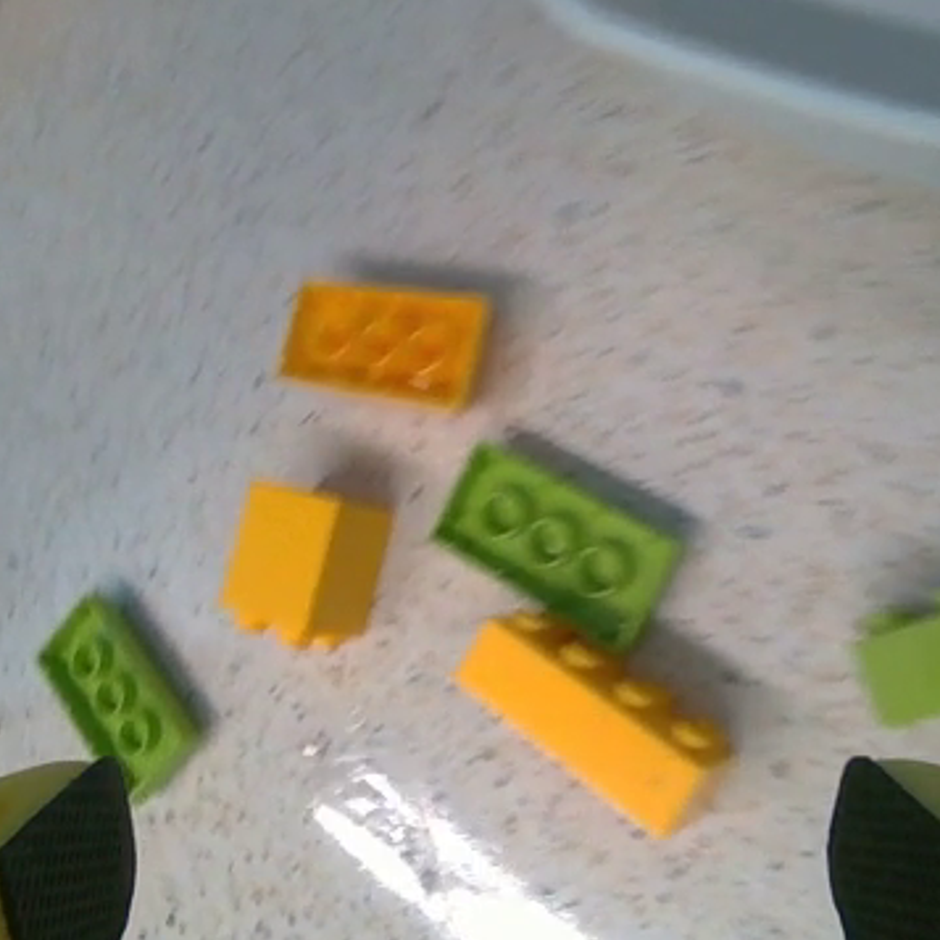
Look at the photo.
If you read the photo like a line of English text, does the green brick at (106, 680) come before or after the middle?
before

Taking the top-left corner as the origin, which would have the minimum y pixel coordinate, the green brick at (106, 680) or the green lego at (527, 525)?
the green lego

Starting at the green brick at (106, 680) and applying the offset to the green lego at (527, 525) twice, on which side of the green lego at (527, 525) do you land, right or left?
right

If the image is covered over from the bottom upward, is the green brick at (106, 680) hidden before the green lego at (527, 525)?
yes

